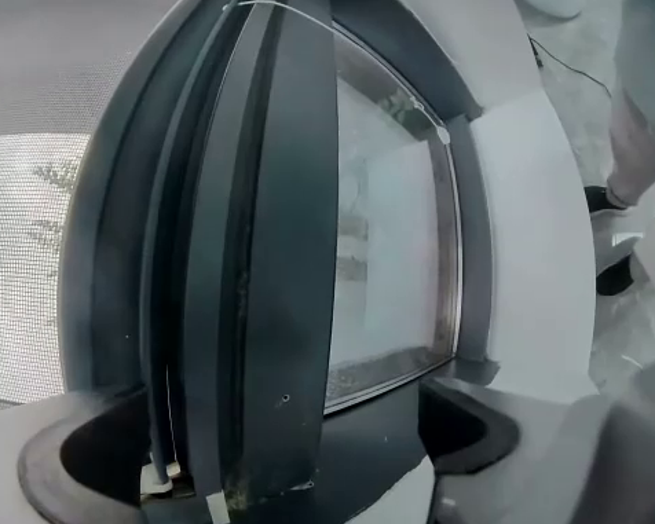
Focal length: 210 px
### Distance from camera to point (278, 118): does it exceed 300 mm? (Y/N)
N

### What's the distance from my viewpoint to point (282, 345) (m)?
0.111 m

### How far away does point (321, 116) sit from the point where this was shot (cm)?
14.8 cm

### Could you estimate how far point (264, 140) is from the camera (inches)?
4.5 in

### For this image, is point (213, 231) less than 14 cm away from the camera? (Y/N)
Y

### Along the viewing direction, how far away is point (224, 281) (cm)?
8.6 cm

